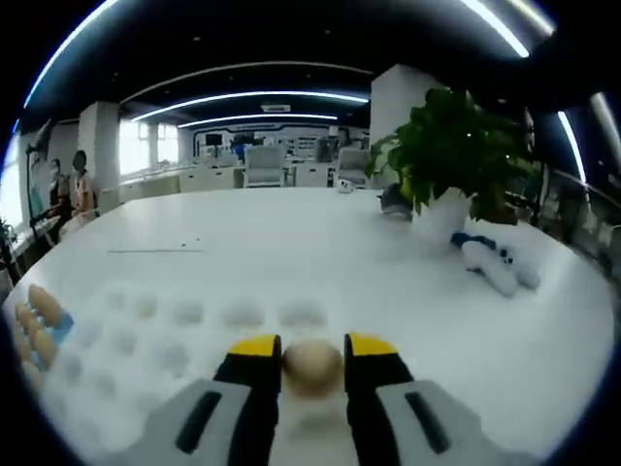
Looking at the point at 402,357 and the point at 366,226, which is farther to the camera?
the point at 366,226

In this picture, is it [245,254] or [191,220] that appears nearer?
[245,254]

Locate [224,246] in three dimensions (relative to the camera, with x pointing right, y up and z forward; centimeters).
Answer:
(-15.9, -1.1, 34.2)

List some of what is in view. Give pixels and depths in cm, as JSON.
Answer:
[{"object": "potted plant", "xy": [451, 155], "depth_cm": 26.4}, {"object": "egg", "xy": [312, 366], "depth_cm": 9.1}, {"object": "white tray", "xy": [184, 340], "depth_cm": 14.7}]

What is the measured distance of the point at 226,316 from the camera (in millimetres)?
193

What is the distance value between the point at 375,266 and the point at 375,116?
3.633 metres

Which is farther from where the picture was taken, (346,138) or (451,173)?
(346,138)

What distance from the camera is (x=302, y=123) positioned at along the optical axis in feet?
19.239

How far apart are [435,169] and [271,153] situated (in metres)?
2.207

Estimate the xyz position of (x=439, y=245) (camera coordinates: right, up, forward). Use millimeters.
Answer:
(270, -11, 378)

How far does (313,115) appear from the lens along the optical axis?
17.934 ft

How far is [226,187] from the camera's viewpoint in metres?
2.285

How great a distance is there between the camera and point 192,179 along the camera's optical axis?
85.11 inches

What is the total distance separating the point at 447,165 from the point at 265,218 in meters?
0.407

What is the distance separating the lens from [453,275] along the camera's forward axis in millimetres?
273

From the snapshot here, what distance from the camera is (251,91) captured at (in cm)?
357.2

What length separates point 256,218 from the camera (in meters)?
0.476

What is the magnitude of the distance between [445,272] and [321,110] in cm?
645.7
